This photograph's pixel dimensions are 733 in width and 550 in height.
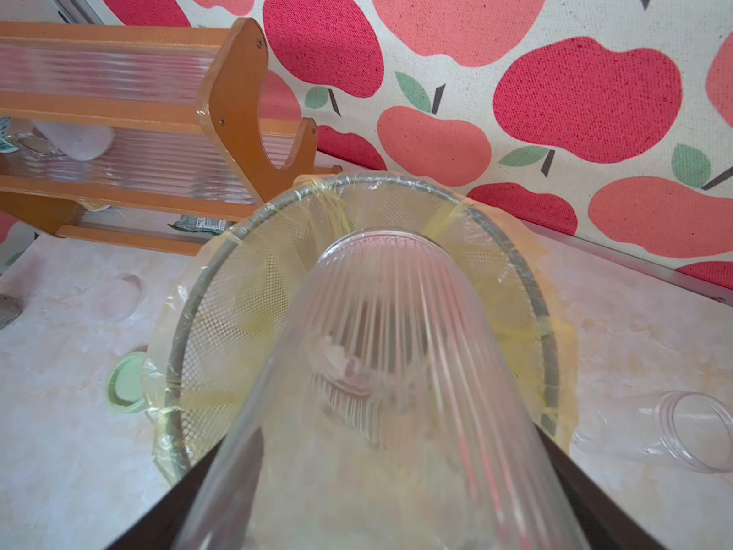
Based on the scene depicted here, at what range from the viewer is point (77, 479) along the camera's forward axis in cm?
43.7

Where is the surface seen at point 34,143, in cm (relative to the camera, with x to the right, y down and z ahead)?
(-43.8, -16.3, 42.1)

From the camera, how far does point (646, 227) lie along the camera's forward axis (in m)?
0.433

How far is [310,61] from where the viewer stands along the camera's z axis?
1.497 ft

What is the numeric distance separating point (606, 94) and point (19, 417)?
2.872 ft

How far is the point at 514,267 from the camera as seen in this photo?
7.72 inches

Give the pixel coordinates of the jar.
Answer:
[394, 381]

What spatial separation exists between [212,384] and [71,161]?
43.6cm

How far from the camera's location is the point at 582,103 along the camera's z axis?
34.4 centimetres

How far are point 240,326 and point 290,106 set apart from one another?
1.474 ft

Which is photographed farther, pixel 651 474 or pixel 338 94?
pixel 338 94

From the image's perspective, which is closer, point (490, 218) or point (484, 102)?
point (490, 218)

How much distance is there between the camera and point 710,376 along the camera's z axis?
0.386 m

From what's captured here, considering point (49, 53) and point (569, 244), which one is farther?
point (569, 244)

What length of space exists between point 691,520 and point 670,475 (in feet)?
0.135

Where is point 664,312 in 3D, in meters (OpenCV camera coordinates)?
(0.427, 0.050, 0.422)

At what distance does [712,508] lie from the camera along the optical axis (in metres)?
0.342

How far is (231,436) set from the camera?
0.072 meters
